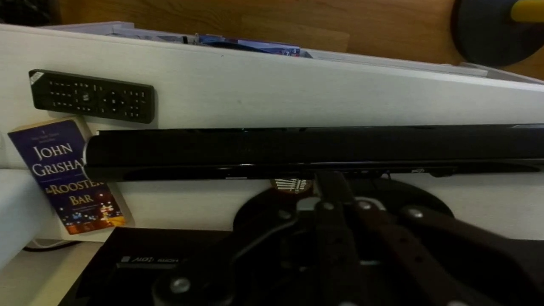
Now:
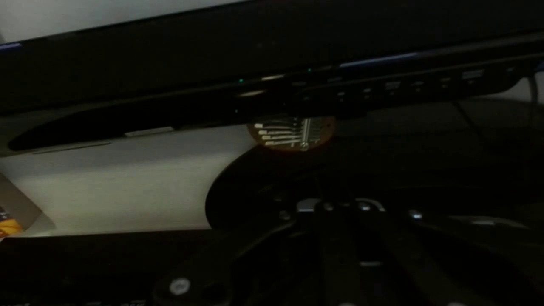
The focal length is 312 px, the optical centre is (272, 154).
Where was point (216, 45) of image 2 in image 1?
[271, 147]
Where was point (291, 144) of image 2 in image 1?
[290, 189]
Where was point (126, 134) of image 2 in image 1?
[225, 177]
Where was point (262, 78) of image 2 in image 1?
[289, 163]
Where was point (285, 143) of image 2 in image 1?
[287, 188]
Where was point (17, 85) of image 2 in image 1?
[182, 151]
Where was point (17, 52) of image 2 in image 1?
[178, 135]
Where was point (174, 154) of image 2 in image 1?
[224, 188]
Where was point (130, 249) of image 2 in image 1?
[197, 237]
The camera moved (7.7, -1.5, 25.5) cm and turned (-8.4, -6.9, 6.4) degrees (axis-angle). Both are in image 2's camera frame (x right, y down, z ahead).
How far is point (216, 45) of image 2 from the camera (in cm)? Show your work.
Same point in image 1: (271, 147)
Lens distortion: small
Without the rotation = (271, 147) rotated by (8.4, 6.9, -6.4) degrees = (306, 99)
Parallax in x = 306 - 216 = 90 px
Pixels from centre = 306 - 272 = 34 px
Depth = (focal length * move right - pixels from centre * move ahead) / parallax = (312 * 7.7 - 34 * 25.5) / 90 = (2402.4 - 867) / 90 = 1535.4 / 90 = 17.1 cm
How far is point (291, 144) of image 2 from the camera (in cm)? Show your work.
Same point in image 1: (290, 189)
Lens distortion: small
Without the rotation = (290, 189) rotated by (8.4, 6.9, -6.4) degrees = (329, 139)
Parallax in x = 329 - 291 = 38 px
Pixels from centre = 329 - 272 = 57 px
Depth = (focal length * move right - pixels from centre * move ahead) / parallax = (312 * 7.7 - 57 * 25.5) / 38 = (2402.4 - 1453.5) / 38 = 948.9 / 38 = 25.0 cm
